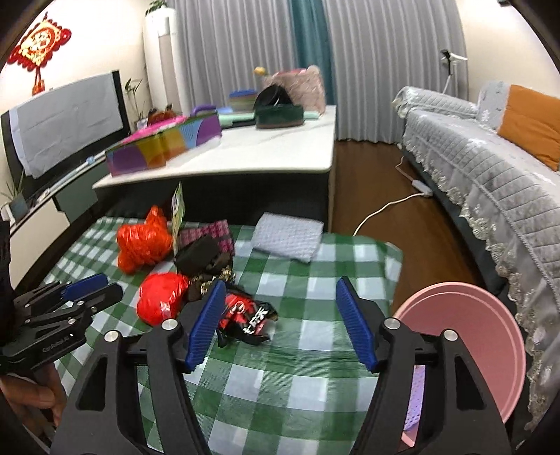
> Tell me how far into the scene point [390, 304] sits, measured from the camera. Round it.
8in.
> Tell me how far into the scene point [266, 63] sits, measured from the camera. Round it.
63in.
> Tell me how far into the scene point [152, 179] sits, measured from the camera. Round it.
13in.
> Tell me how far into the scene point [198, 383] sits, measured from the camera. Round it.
6in.
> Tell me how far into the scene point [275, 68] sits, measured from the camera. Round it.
63in.
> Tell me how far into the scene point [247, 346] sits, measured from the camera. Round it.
7in.
